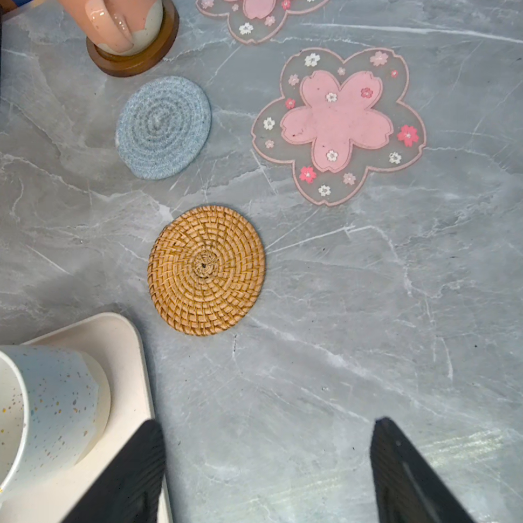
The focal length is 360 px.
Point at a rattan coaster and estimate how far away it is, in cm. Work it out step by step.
Position in the image: (208, 250)
Endpoints: (161, 315), (251, 225)
Apparent span = sqrt((251 - 161)**2 + (315 - 225)**2) = 127 px
Actual span ~ 10.6 cm
Depth = focal length * actual span / apparent span = 360 * 10.6 / 127 = 30.0 cm
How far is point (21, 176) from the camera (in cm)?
39.9
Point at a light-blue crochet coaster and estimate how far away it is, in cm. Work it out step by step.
Position in the image: (165, 115)
Endpoints: (126, 164), (201, 89)
Apparent span = sqrt((201 - 126)**2 + (164 - 89)**2) = 106 px
Actual span ~ 10.4 cm
Depth = focal length * actual span / apparent span = 360 * 10.4 / 106 = 35.3 cm
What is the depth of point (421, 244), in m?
0.290
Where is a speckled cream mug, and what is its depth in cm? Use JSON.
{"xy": [11, 417], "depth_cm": 29.6}
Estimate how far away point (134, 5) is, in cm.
34.9
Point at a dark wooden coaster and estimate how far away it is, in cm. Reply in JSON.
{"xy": [118, 66], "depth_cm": 39.8}
